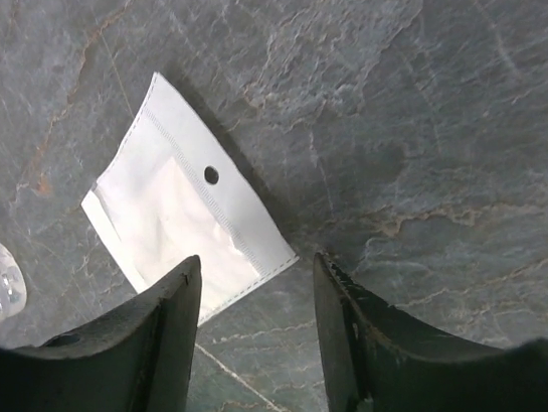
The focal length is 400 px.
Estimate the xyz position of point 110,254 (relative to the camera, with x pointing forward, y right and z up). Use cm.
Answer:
(22.4, -9.5, -2.8)

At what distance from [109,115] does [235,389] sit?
151 mm

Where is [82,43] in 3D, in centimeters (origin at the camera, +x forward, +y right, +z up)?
(18.8, -9.2, 7.8)

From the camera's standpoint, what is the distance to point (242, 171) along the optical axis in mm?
159

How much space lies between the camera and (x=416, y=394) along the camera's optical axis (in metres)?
0.053

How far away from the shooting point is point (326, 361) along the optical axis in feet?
0.400

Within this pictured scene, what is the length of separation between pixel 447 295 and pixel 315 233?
1.96 inches

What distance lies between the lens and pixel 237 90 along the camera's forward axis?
15.0 cm

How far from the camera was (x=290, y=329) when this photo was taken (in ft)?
0.554

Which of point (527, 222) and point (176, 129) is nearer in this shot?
point (527, 222)

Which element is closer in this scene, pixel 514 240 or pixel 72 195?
pixel 514 240

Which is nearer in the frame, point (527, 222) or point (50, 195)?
point (527, 222)

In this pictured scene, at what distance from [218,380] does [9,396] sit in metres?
0.177

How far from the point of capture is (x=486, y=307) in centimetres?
12.5

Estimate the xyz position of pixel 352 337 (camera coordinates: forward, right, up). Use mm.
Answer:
(86, 17, -29)

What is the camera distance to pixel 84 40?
0.186 m

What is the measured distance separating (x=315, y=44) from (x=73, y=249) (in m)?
0.197

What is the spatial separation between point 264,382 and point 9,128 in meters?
0.219

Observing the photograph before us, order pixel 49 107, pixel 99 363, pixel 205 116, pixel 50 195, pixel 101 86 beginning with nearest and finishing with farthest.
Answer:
pixel 99 363, pixel 205 116, pixel 101 86, pixel 49 107, pixel 50 195

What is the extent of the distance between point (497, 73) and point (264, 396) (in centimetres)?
16.5

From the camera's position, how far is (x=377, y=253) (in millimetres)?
138

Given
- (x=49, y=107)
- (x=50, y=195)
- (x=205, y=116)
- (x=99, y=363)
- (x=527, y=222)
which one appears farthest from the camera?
(x=50, y=195)

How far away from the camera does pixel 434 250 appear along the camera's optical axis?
128 millimetres
